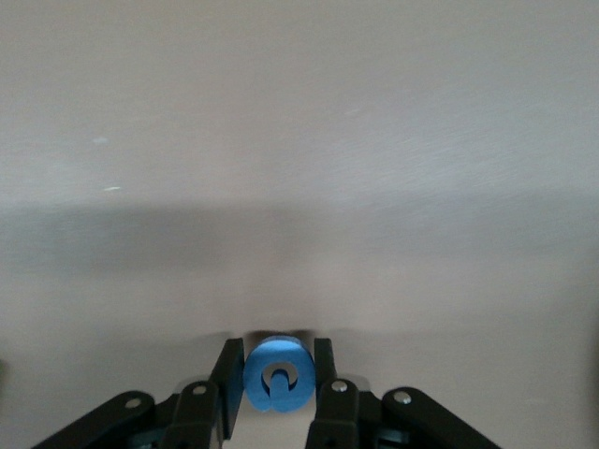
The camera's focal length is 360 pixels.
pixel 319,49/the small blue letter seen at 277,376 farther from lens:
pixel 319,49
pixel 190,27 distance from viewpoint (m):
0.159
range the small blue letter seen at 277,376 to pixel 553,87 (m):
0.183
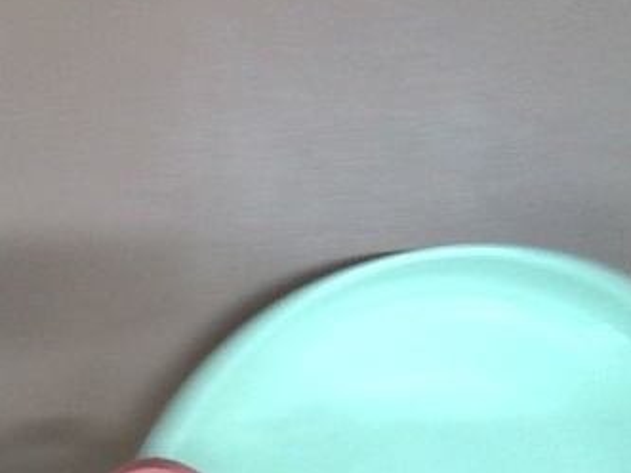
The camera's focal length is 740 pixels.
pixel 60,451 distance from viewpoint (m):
0.212
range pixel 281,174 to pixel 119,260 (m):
0.055
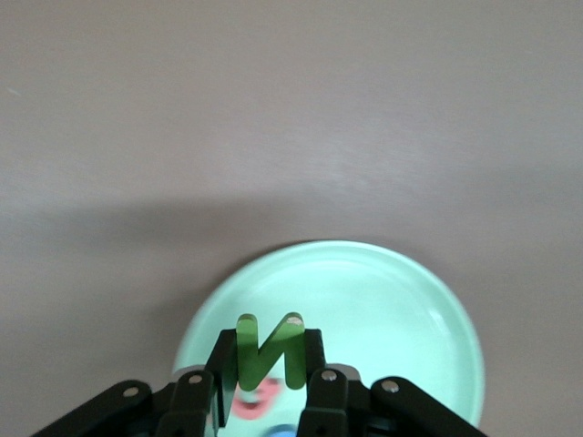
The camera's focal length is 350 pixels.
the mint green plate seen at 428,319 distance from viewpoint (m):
0.242
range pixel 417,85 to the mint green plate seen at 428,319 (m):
0.161
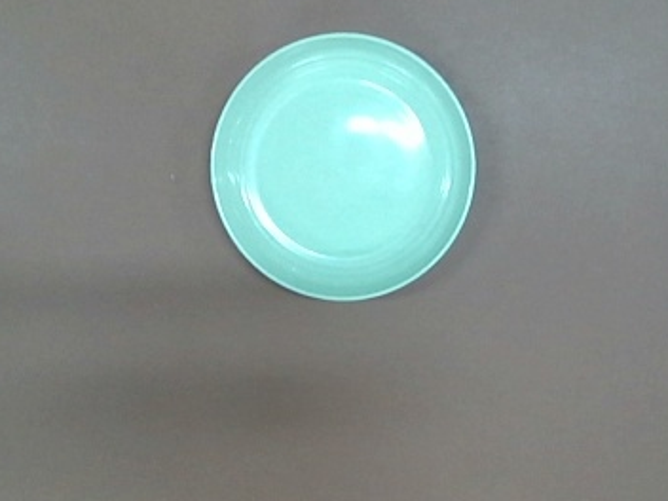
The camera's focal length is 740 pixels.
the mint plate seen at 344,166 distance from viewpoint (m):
0.569
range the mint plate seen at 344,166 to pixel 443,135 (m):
0.079
